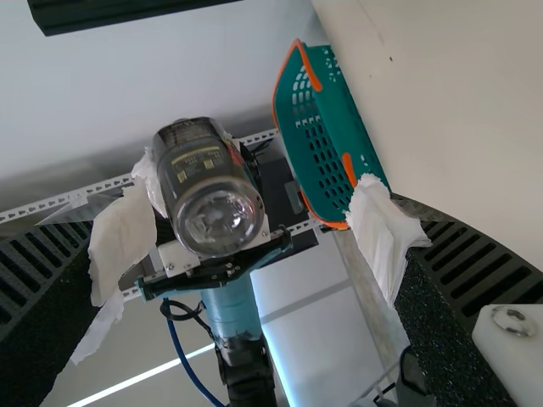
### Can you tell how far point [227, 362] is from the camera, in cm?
39.3 centimetres

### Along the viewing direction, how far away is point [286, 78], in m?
0.790 metres

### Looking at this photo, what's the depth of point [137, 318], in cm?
227.6 centimetres

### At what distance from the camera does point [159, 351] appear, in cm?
228.4 centimetres

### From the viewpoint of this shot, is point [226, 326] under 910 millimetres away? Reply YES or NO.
YES

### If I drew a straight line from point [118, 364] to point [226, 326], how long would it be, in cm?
233.1 centimetres

